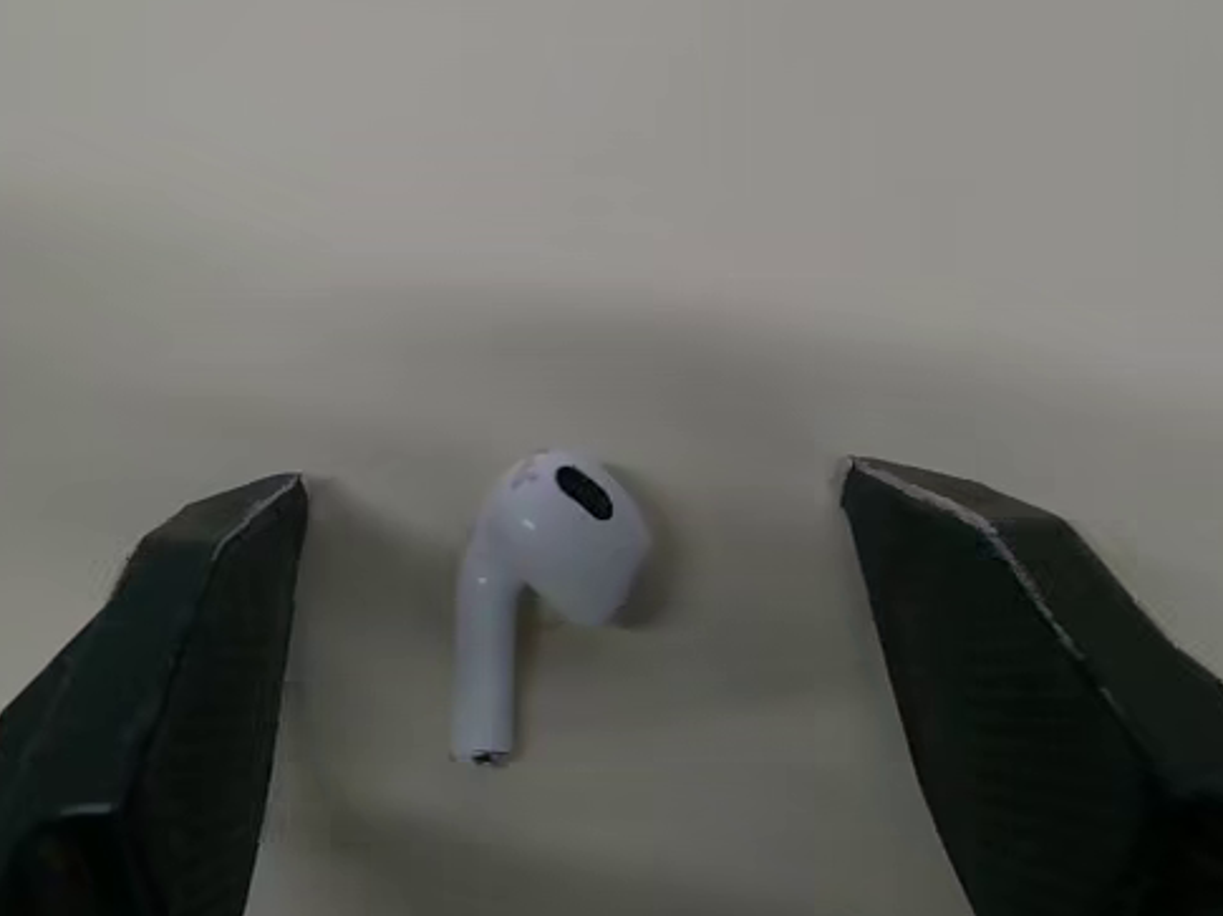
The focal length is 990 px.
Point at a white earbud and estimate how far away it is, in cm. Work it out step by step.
Location: (561, 531)
Opposite edges: (454, 755), (598, 466)
Apparent size = √((598 − 454)² + (755 − 466)²) = 323 px
True size ≈ 3.3 cm
Depth = focal length × true size / apparent size = 990 × 3.3 / 323 = 10.1 cm
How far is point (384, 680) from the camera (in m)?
0.10
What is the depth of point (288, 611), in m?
0.10
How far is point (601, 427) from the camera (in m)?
0.11
